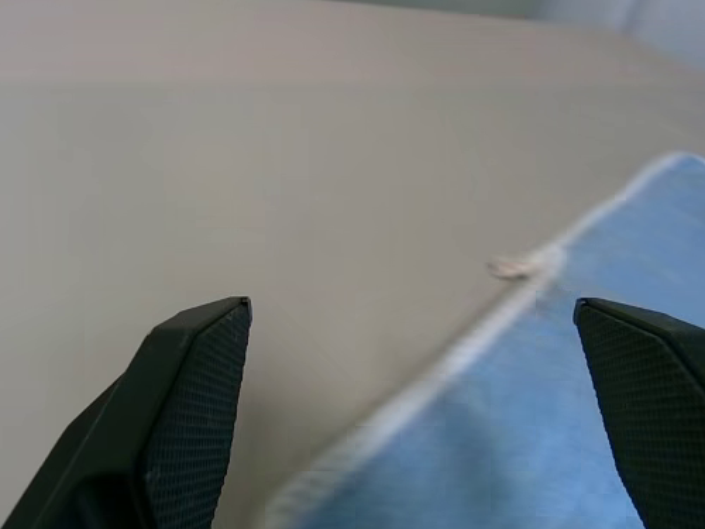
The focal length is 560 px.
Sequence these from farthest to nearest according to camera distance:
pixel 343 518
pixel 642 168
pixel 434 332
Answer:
1. pixel 642 168
2. pixel 434 332
3. pixel 343 518

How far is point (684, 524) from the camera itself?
0.07m

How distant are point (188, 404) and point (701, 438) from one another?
0.209ft

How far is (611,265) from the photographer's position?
0.830 feet

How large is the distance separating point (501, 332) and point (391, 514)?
84 mm

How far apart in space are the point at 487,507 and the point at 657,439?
8.1 cm

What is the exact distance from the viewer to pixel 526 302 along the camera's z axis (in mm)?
216

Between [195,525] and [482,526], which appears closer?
[195,525]

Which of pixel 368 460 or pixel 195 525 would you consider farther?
pixel 368 460

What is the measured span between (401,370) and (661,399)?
10.5cm

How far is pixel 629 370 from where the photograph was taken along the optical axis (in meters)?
0.09

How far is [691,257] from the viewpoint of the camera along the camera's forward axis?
0.910 ft

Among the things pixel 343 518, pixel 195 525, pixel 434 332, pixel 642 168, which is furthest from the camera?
pixel 642 168

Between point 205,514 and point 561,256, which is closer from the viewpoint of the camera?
point 205,514

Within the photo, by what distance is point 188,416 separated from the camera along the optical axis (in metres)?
0.07

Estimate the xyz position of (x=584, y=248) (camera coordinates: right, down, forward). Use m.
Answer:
(0.108, -0.007, 0.258)

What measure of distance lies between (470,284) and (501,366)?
38 millimetres

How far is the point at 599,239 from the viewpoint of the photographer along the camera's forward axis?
0.27 meters

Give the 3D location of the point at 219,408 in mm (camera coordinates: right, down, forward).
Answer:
(-20, 22, 84)

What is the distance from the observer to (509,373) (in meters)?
0.19

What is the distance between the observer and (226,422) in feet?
0.29

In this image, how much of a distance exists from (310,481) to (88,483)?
0.295ft

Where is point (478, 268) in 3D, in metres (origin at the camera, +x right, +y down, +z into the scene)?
(0.051, 0.002, 0.223)
